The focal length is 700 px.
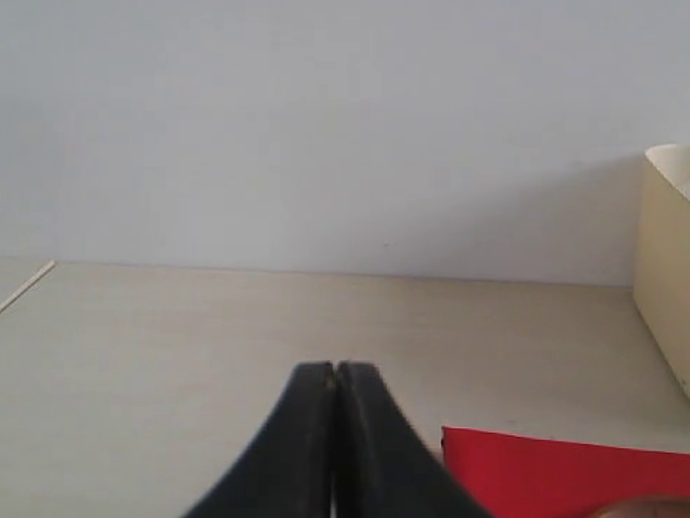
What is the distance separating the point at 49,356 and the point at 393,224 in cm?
28.5

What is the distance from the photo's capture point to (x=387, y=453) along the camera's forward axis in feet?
0.286

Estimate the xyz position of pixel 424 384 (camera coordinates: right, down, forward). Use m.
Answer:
(0.052, 0.082, 0.465)

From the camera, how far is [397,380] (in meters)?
0.471

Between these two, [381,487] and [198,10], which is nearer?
[381,487]

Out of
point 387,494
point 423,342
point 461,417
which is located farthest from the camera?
point 423,342

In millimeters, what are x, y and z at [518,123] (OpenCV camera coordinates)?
(134, -105, 541)

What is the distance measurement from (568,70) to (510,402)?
0.248 m

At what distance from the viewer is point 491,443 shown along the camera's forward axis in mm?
393

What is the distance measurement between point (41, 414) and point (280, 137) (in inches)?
10.64

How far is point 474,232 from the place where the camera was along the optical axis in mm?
586

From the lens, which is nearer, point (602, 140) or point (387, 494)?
point (387, 494)

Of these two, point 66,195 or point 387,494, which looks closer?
point 387,494

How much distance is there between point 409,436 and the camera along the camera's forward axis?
92mm

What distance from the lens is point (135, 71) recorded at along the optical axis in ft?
1.830

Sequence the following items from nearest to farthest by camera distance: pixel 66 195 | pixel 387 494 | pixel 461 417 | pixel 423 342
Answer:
pixel 387 494, pixel 461 417, pixel 423 342, pixel 66 195

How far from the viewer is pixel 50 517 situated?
36.6 cm

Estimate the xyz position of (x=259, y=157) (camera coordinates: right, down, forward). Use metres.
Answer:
(-0.071, -0.085, 0.578)

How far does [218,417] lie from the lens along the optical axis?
0.437 m

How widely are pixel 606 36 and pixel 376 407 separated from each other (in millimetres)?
482

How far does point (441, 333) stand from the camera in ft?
1.724

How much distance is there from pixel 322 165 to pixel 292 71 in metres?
0.080

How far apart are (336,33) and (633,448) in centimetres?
34.7
